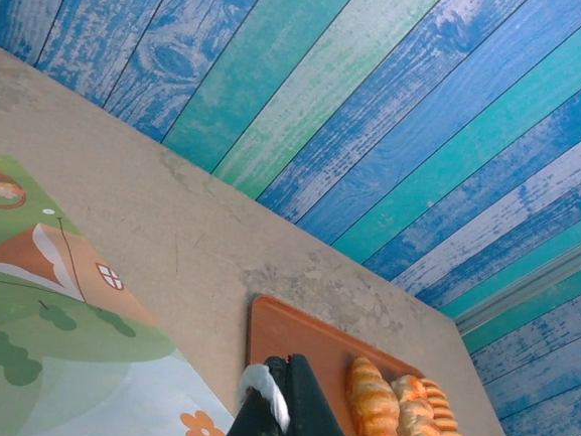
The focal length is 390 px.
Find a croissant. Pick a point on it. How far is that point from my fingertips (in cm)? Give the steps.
Where the fingertips would meet: pixel (285, 376), depth ≈ 9.5 cm
Croissant: pixel (369, 393), depth ≈ 49.4 cm
Ahead = object depth - fingertip depth = 49.4 - 9.5 = 39.9 cm
Right of the fingertips ≈ 10.8 cm
Down from the fingertips ≈ 16.0 cm
Total distance = √(ahead² + right² + down²) = √(39.9² + 10.8² + 16.0²) = 44.3 cm
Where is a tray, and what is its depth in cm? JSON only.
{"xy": [282, 330], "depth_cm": 51.3}
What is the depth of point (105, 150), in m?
0.506
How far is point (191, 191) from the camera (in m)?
0.577
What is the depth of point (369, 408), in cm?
48.2
